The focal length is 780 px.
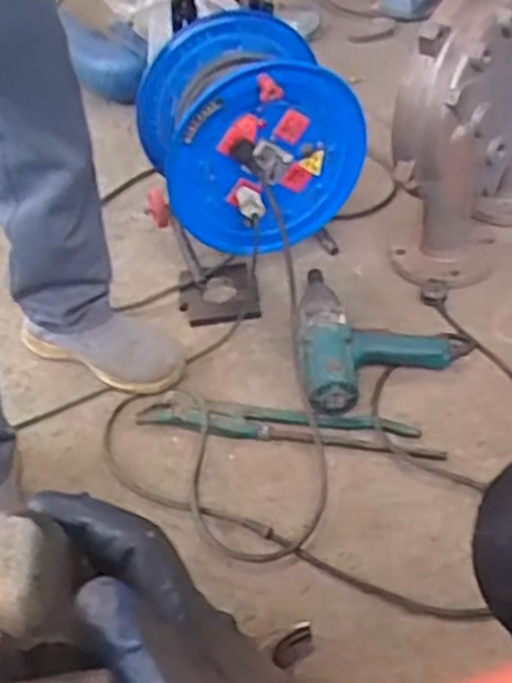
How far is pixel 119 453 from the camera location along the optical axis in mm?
1059

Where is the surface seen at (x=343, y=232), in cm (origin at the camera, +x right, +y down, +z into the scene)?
(14.9, -18.6, 133.6)

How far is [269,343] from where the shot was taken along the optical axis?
1.176 metres

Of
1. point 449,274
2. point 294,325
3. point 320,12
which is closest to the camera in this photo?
point 294,325

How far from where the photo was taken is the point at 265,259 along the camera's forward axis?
1260 mm

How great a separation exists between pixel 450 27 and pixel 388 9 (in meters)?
1.066

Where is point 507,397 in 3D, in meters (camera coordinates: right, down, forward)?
(0.342, 0.077, 1.043)

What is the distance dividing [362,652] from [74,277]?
0.607m

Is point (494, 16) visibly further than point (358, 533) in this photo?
Yes

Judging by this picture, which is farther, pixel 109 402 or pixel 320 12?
pixel 320 12

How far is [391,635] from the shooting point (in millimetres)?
825

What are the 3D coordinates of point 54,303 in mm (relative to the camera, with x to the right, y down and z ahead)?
(-276, -51, 1086)

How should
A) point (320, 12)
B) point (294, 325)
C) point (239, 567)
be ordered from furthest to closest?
point (320, 12) > point (294, 325) > point (239, 567)

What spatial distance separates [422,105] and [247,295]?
37.4 centimetres

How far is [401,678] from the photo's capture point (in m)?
0.783

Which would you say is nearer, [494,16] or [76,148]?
[76,148]

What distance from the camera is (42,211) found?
3.225 feet

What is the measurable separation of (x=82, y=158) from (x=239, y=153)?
250mm

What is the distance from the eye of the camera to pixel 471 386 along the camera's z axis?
1.065 meters

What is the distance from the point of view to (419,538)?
0.900m

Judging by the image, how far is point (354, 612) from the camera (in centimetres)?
84.9

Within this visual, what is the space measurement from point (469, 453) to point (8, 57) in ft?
2.320

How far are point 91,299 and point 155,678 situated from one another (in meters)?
0.880
